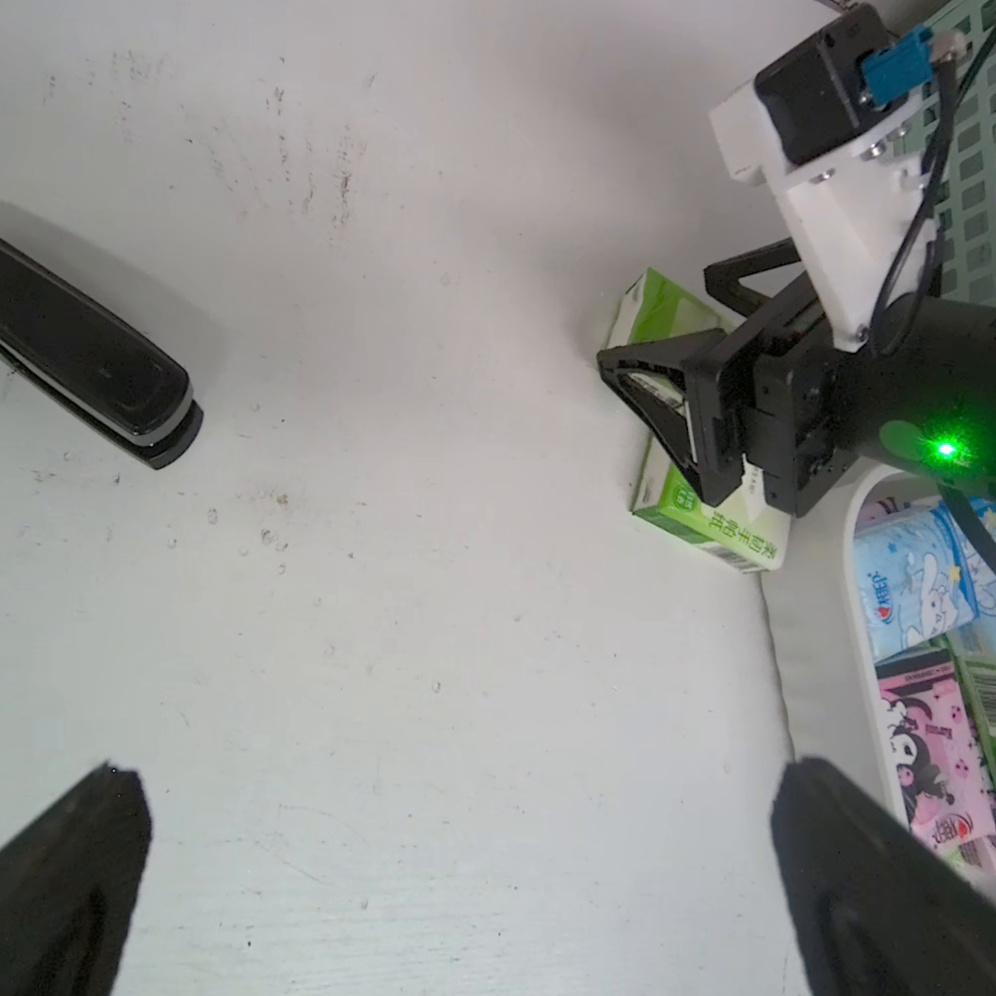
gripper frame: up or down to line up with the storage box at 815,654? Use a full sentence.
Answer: For pointing at the storage box at 815,654, the required vertical shift in gripper coordinates is down.
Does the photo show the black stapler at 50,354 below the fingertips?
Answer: No.
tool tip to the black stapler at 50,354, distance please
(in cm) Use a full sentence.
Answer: The distance separating the black stapler at 50,354 from the fingertips is 20.2 centimetres.
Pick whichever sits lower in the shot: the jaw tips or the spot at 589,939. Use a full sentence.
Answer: In the shot, the spot at 589,939 appears lower than the jaw tips.
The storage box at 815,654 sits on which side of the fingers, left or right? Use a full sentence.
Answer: Measured against the claw, the storage box at 815,654 lies right.
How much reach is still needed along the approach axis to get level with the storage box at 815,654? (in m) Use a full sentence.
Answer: For the fingertips to be even with the storage box at 815,654, the arm must advance 0.174 metres.
